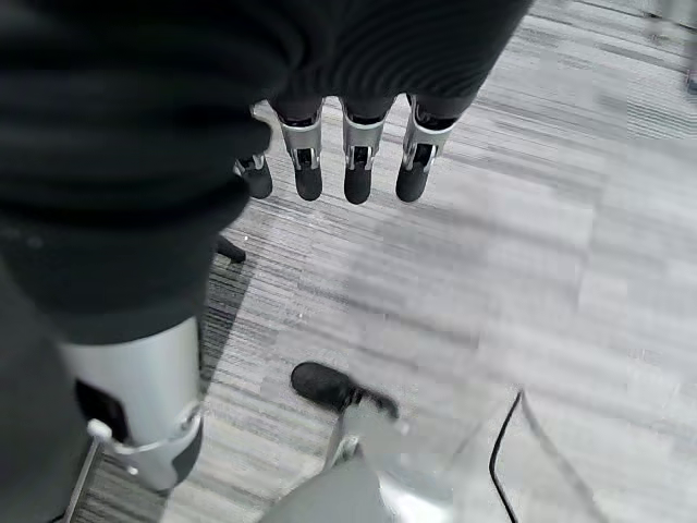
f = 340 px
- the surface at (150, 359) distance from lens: 7.6 cm
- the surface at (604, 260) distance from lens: 60.3 cm
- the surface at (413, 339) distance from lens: 60.1 cm
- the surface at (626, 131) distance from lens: 63.9 cm
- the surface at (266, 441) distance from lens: 59.0 cm
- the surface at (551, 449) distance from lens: 55.6 cm
